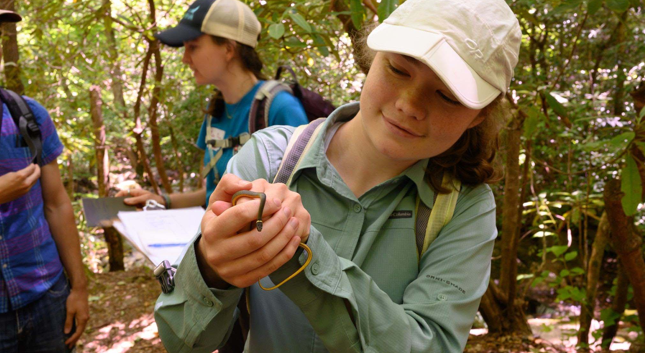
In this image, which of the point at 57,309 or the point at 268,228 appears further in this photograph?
the point at 57,309

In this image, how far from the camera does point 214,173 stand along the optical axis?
2294 millimetres

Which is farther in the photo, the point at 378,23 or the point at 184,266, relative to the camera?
the point at 378,23

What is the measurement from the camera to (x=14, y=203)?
2062 mm

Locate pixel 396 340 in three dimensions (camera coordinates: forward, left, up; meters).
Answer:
(0.95, -0.14, -0.31)

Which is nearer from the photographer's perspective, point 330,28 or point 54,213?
point 54,213

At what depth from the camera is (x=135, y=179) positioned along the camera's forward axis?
9.02 metres

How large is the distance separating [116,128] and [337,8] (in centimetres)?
578

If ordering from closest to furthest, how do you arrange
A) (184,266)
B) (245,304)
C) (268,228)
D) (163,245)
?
1. (268,228)
2. (184,266)
3. (245,304)
4. (163,245)

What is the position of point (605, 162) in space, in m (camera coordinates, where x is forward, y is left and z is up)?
(3.19, -1.78, 0.09)

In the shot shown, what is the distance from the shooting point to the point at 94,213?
199 cm

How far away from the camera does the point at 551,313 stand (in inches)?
227

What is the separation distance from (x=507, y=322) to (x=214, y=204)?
3.38 meters

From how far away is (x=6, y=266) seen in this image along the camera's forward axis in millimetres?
2037

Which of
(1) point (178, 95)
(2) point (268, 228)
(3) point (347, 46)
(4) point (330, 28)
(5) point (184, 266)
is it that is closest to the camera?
(2) point (268, 228)

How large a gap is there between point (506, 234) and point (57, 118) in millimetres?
3986

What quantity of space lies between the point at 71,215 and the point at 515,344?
2.97 m

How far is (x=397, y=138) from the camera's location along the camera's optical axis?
1.08 meters

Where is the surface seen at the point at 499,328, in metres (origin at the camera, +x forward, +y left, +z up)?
(3.68, -1.28, -1.10)

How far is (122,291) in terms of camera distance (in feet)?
15.9

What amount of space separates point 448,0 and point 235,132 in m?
1.50

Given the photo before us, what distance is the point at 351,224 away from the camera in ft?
3.74

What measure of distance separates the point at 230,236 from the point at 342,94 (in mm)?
4502
